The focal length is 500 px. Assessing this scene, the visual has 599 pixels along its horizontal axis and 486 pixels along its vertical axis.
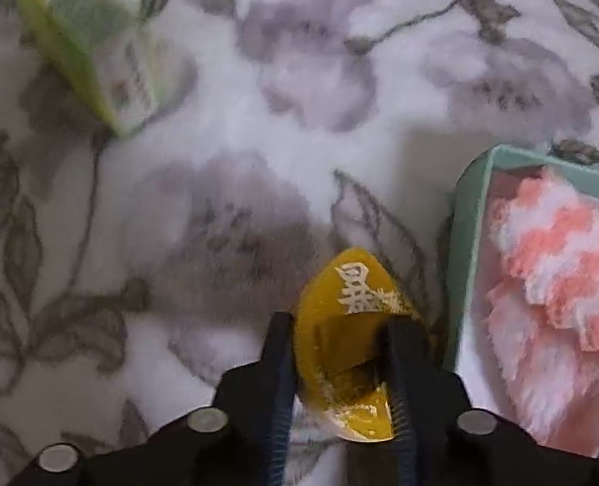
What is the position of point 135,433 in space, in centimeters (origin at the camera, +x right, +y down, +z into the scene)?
(-5.0, 5.9, 13.7)

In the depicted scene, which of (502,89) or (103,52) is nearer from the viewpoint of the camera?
(103,52)

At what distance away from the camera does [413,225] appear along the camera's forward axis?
16.0cm

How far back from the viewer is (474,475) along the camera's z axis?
67 millimetres

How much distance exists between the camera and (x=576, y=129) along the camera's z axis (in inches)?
6.93

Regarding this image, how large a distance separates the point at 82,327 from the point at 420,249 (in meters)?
0.11

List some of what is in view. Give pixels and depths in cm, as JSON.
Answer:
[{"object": "pink-and-white fluffy cloth", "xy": [592, 315], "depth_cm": 12.2}, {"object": "floral blanket", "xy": [86, 315], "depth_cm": 14.6}, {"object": "yellow soft packet", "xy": [351, 347], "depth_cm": 11.2}, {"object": "green carton", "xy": [86, 34], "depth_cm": 12.0}, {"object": "teal box", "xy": [467, 211], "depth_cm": 14.0}]

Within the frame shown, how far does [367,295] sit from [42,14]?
0.423ft

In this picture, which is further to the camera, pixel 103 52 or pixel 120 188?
pixel 120 188

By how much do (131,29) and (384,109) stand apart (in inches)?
3.66

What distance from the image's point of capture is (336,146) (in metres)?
0.17

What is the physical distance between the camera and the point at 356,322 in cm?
11.3

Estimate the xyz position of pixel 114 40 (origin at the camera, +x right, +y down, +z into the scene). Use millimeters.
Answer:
(-52, -54, 120)

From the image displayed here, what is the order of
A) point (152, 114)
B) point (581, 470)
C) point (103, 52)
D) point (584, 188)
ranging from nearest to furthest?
point (581, 470)
point (103, 52)
point (584, 188)
point (152, 114)

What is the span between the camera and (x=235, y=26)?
17.8 centimetres

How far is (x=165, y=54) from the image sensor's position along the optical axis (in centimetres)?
17.3

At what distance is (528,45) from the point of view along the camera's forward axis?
0.610 feet

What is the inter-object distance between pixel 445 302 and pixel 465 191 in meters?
0.04
